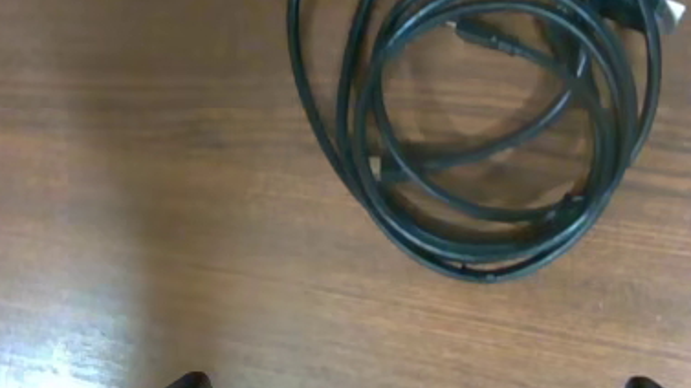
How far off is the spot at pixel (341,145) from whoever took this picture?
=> I'd say 28.7 centimeters.
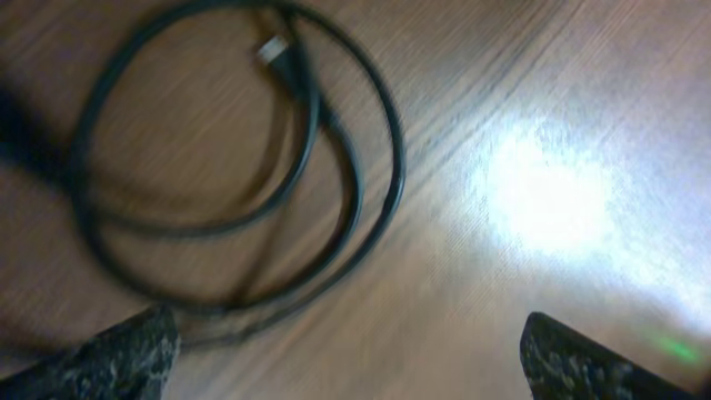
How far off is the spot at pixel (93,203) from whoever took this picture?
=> I'd say 15.5 centimeters.
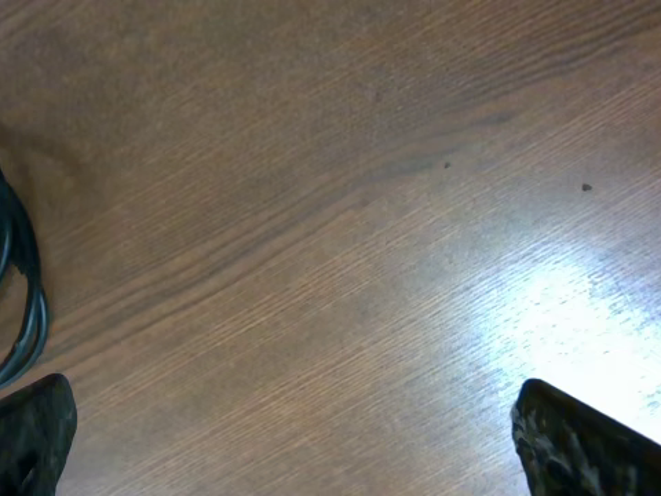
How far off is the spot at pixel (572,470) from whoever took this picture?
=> I'd say 8.1 centimeters.
